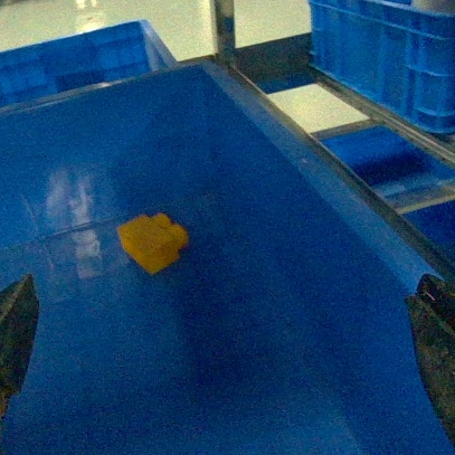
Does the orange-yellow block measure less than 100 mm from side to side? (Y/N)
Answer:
Y
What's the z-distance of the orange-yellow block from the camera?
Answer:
478 mm
